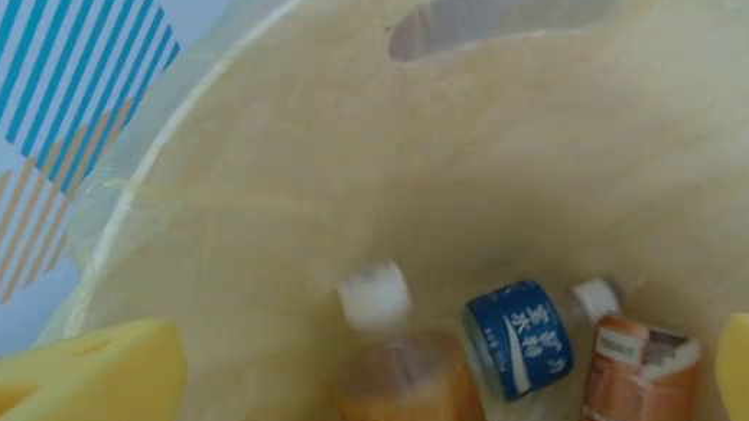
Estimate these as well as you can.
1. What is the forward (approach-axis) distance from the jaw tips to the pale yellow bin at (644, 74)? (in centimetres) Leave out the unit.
16.2
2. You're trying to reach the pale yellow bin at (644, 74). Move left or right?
right
